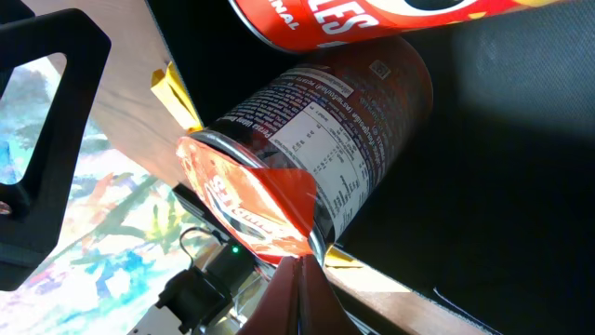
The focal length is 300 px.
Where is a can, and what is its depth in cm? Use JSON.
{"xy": [285, 163], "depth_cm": 9.8}
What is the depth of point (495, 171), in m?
0.15
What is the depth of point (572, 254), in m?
0.12
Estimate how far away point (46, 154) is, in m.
0.10
